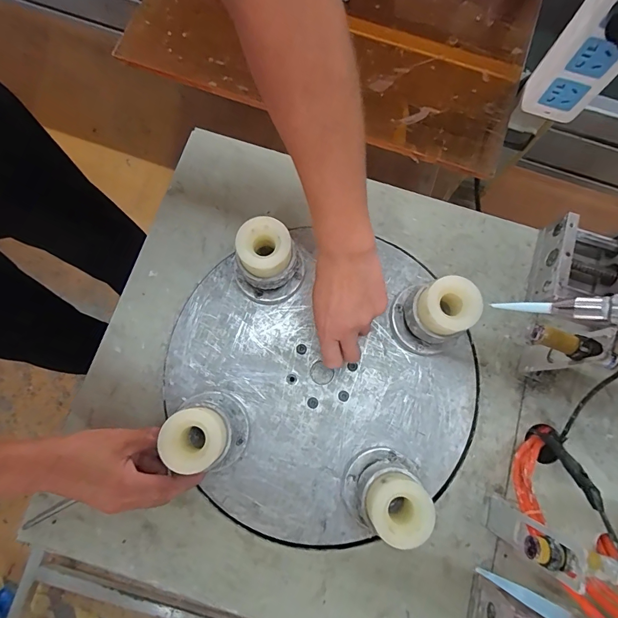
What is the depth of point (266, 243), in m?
0.352
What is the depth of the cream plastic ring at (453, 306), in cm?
36.0
